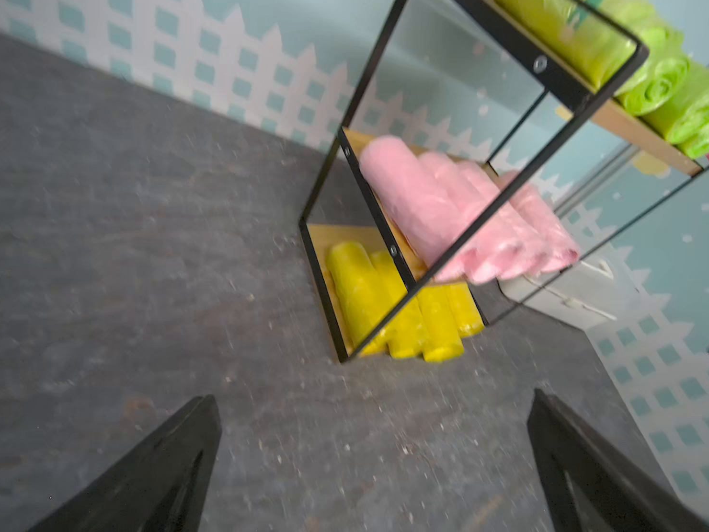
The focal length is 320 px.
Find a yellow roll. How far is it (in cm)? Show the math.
Pixel: (366, 305)
Endpoints: (339, 297), (382, 283)
Size in the image = √((382 - 339)² + (297 - 283)²) = 45 px
True size ≈ 5.7 cm
Depth = focal length × true size / size in the image = 320 × 5.7 / 45 = 40.5 cm
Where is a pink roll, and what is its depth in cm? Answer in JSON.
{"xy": [526, 199], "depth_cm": 40.4}
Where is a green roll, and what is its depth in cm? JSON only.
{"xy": [708, 91], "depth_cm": 23.5}
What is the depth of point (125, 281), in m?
0.327
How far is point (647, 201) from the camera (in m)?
0.717
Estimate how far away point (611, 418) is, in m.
0.558
